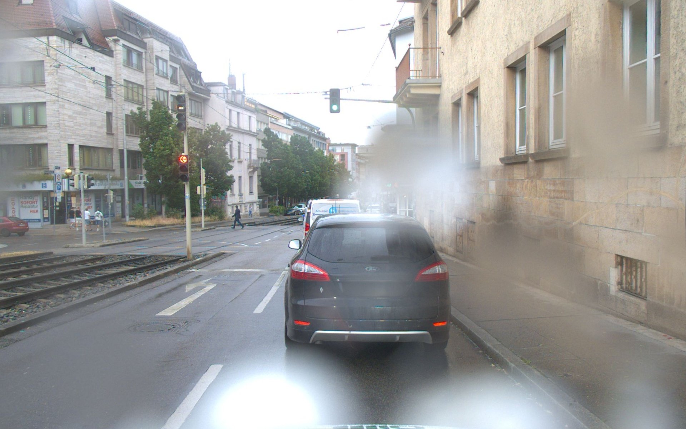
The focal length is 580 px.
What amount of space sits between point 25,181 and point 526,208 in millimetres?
45641

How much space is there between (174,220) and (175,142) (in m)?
7.15

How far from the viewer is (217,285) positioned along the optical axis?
39.2 feet

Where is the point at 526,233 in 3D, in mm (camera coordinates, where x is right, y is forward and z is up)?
(3341, 10821, -395)

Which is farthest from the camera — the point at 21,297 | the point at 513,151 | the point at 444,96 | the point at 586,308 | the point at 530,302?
the point at 444,96

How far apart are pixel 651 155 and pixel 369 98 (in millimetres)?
18653

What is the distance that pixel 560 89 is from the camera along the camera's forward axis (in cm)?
995

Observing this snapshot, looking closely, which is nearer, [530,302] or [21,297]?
[530,302]

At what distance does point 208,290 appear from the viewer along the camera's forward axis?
445 inches

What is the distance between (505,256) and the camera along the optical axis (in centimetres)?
1225

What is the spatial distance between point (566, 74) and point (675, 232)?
390 centimetres

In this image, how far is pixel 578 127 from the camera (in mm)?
8456

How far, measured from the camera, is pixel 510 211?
38.7 ft

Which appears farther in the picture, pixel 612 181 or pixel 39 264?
pixel 39 264

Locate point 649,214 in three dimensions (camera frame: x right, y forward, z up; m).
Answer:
(3.47, 6.66, -0.04)

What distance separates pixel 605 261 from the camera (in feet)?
25.3

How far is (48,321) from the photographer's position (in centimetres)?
793

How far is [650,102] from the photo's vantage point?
7024 millimetres

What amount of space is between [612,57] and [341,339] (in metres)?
5.04

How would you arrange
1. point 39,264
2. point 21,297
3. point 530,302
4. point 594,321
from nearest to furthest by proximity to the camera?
1. point 594,321
2. point 530,302
3. point 21,297
4. point 39,264

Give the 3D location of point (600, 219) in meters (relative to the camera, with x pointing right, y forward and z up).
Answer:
(3.42, 7.84, -0.11)

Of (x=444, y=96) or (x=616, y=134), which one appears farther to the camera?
(x=444, y=96)

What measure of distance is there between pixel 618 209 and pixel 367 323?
3904 millimetres
